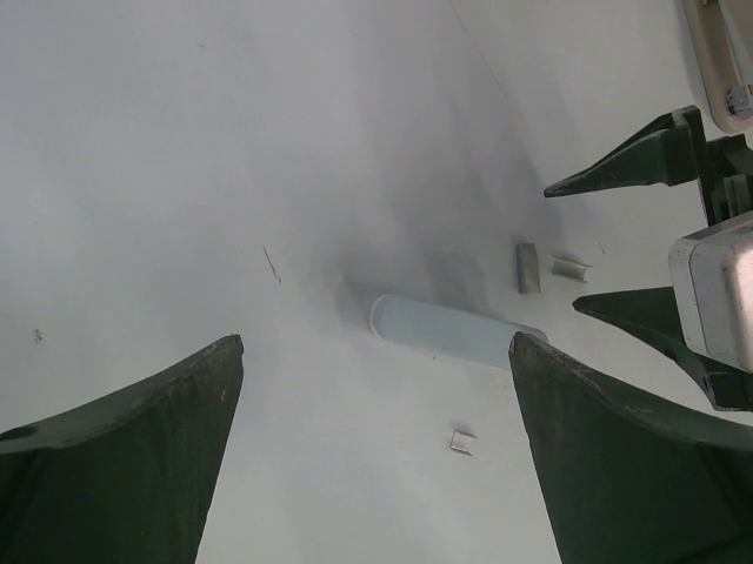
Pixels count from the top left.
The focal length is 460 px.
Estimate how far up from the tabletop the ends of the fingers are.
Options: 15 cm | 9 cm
15 cm
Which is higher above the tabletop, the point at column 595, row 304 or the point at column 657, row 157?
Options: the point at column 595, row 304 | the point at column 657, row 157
the point at column 657, row 157
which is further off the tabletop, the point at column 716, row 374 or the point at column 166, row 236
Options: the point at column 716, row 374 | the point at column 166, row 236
the point at column 716, row 374
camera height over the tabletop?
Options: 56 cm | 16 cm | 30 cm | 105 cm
30 cm
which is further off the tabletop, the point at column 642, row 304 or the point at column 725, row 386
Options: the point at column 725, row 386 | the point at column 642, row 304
the point at column 725, row 386
